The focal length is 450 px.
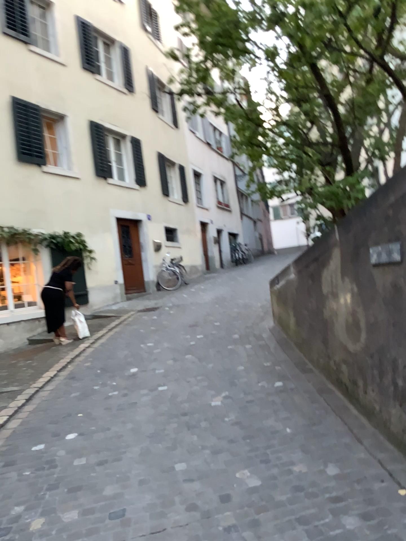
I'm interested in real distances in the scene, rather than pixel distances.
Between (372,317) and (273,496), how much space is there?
135 cm

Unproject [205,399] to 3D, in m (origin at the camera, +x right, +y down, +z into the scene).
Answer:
(0.03, 1.25, 4.16)

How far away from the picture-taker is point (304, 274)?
4781 millimetres

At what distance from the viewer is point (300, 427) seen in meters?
3.31

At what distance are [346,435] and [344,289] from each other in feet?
3.68

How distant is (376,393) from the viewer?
307 cm

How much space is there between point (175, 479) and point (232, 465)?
385mm

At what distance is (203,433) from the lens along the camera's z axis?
3.47m

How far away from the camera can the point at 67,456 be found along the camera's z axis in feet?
11.2

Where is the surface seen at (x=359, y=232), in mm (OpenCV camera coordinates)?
(1114, -227, 3162)

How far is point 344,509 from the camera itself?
2.31 m

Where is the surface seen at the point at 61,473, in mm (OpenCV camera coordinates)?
(-998, 1482, 3170)

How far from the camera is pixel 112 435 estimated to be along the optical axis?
369 centimetres

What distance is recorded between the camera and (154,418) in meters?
3.90

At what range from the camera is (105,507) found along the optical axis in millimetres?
2646
